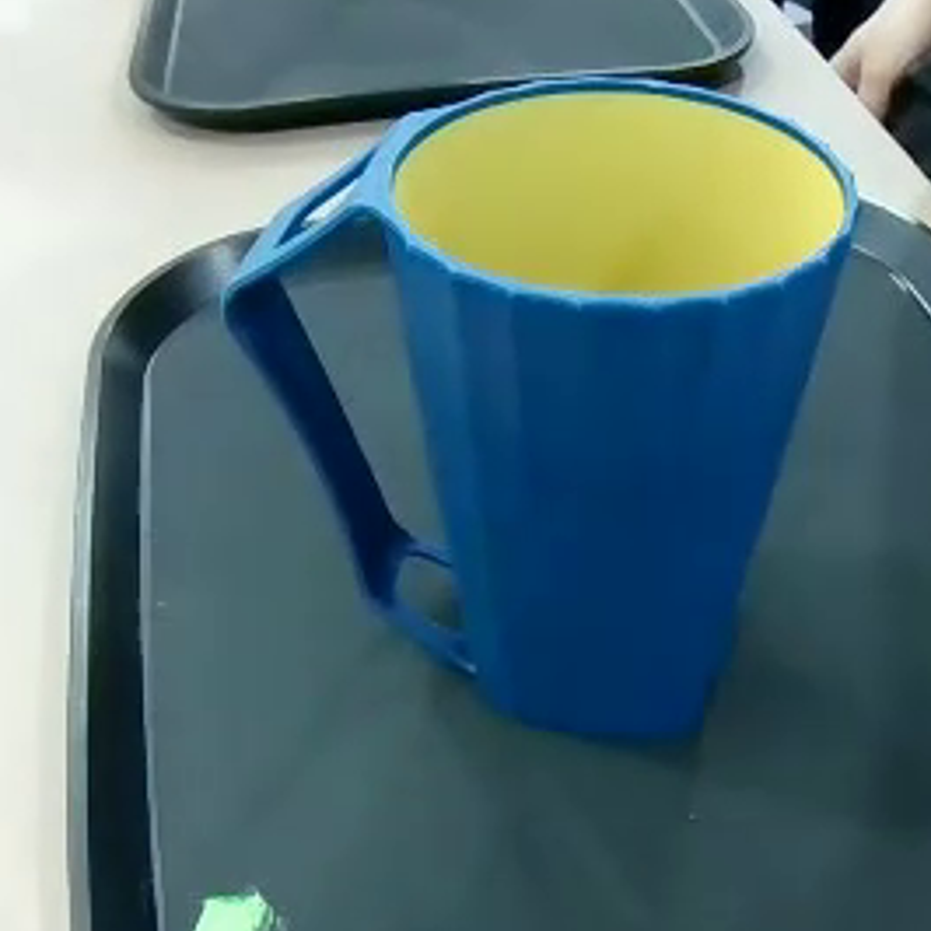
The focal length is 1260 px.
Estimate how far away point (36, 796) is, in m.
0.255
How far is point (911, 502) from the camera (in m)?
0.327
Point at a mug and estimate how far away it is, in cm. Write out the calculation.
Location: (614, 246)
Opposite edges: (225, 291), (782, 455)
Span in pixels = √((782 − 225)² + (455 − 291)²) = 581 px
Physical span ≈ 10.5 cm
Depth = focal length × physical span ÷ span in pixels = 1260 × 10.5 ÷ 581 = 22.8 cm
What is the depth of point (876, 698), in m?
0.282
